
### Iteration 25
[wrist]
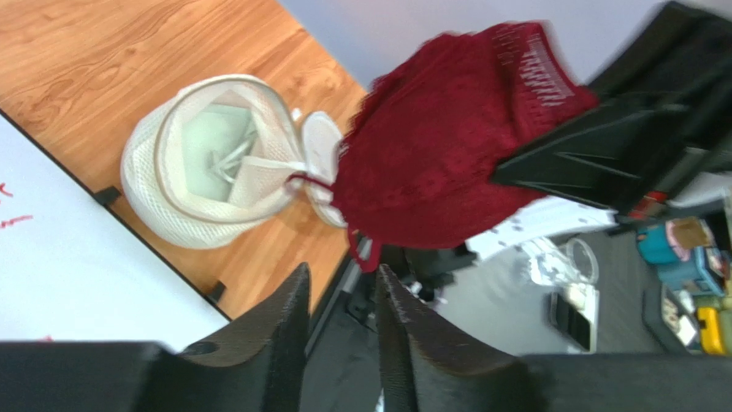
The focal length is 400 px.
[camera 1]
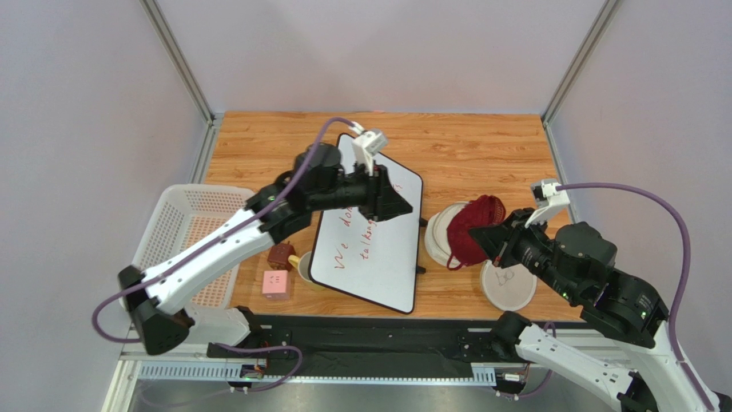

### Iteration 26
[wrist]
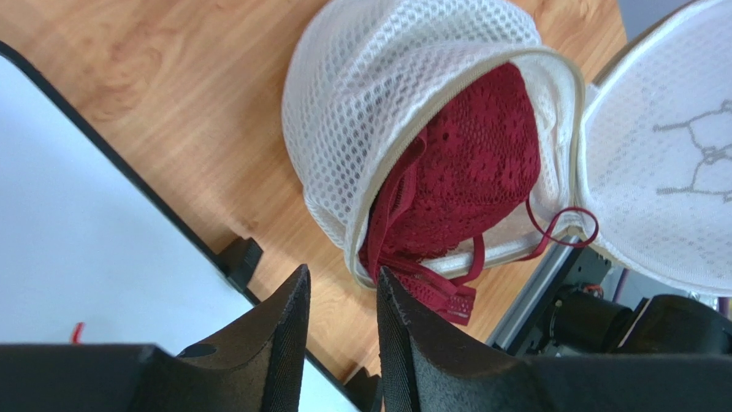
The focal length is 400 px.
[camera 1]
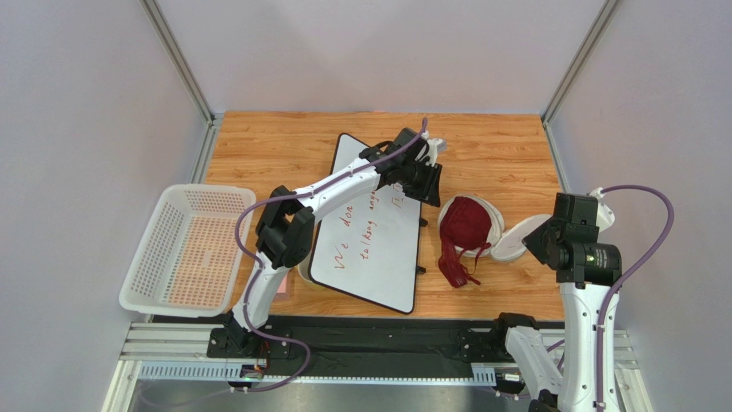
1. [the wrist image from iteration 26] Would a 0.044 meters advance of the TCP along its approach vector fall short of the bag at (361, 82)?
yes
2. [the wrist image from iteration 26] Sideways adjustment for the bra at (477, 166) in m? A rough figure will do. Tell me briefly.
Maybe 0.07 meters right.
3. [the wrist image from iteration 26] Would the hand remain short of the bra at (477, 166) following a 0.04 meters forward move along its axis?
yes
